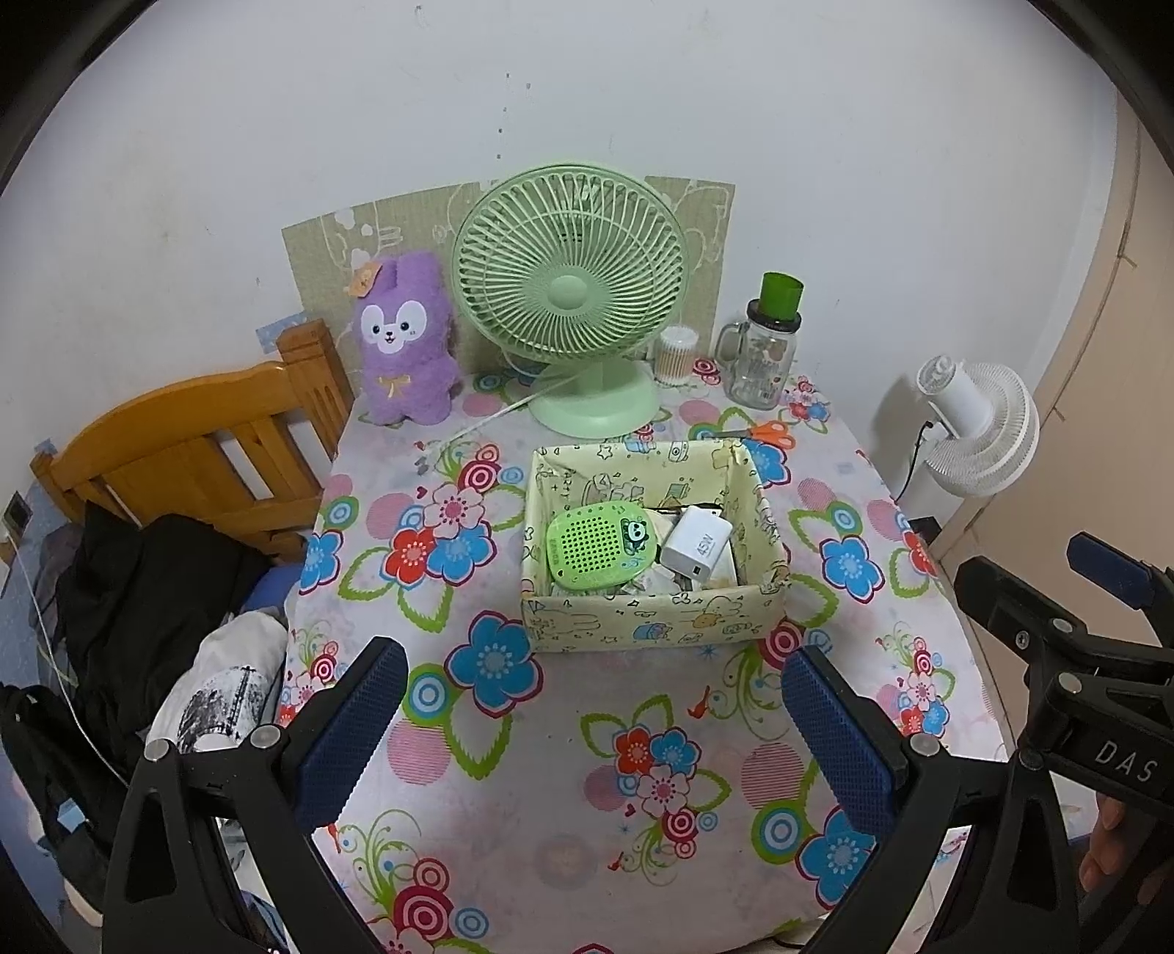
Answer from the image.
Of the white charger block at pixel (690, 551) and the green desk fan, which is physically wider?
the green desk fan
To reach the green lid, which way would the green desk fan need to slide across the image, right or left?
right
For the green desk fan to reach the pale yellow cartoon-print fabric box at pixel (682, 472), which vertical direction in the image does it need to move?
down
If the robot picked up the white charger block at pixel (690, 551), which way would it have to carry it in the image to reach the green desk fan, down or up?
up
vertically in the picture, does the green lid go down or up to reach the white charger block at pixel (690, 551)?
down
